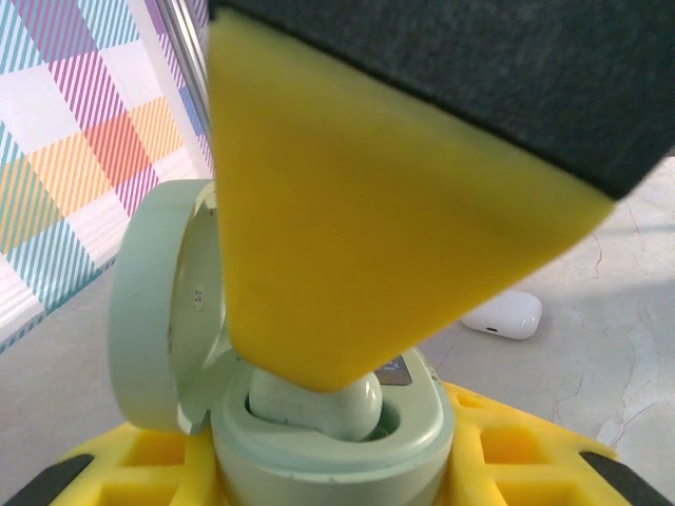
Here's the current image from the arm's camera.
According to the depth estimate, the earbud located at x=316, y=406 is 5.7 centimeters from the camera.
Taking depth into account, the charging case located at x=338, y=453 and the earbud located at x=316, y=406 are 0.7 centimeters apart.
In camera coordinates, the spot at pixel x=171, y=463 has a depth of 6.3 centimeters.
